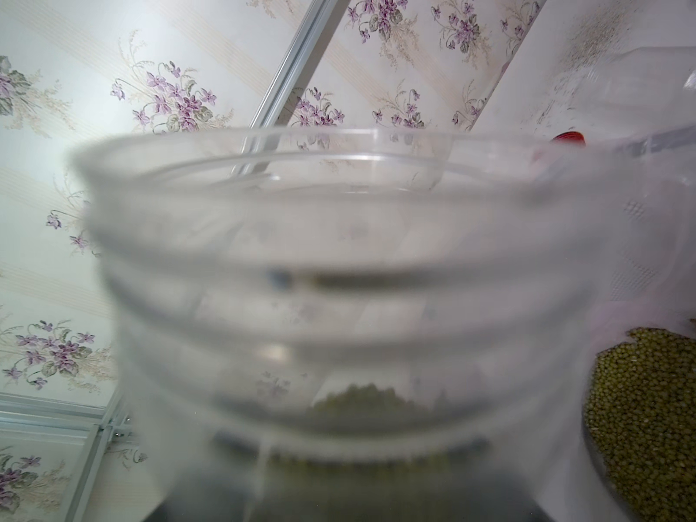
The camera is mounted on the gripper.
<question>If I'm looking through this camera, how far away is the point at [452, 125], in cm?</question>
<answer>Around 66.0 centimetres.</answer>
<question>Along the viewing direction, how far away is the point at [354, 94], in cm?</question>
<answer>Its depth is about 57.5 centimetres.</answer>
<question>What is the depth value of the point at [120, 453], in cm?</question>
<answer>51.9 centimetres or so.</answer>
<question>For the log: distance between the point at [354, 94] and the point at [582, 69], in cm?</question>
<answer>Estimated: 39.6 centimetres.</answer>
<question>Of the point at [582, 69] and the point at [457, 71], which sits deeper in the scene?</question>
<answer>The point at [457, 71], I'd say.</answer>
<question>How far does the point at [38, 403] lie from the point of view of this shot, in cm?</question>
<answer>48.9 centimetres or so.</answer>
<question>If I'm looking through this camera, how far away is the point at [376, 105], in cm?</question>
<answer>That's 59.9 centimetres.</answer>
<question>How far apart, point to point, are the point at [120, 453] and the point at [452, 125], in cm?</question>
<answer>About 88.9 centimetres apart.</answer>
